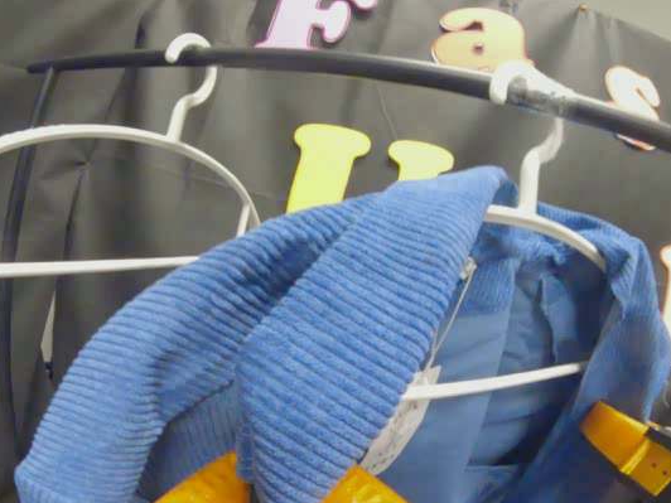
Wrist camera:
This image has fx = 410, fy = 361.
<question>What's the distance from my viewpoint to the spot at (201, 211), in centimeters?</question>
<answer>88 centimeters</answer>
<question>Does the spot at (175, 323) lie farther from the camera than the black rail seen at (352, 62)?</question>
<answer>no</answer>
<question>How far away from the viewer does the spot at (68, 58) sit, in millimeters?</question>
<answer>313 millimeters</answer>
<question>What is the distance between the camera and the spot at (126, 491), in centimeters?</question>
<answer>12 centimeters</answer>
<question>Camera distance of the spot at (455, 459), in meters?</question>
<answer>0.25 meters</answer>
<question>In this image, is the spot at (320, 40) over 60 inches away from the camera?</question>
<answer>no</answer>
